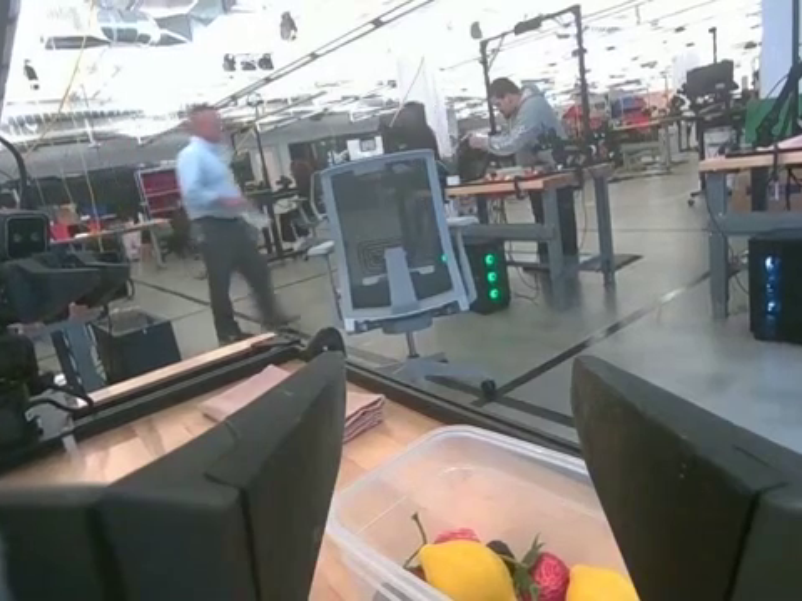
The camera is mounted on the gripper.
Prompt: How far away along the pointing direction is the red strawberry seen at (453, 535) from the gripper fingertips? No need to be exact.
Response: 17 centimetres more.

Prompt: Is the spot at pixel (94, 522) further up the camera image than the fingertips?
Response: No.

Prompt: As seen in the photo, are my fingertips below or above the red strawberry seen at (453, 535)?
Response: The fingertips appear above the red strawberry seen at (453, 535) in the photo.

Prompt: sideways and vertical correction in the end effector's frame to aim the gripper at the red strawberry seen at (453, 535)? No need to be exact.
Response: You'd move 2 centimetres right and 20 centimetres down.

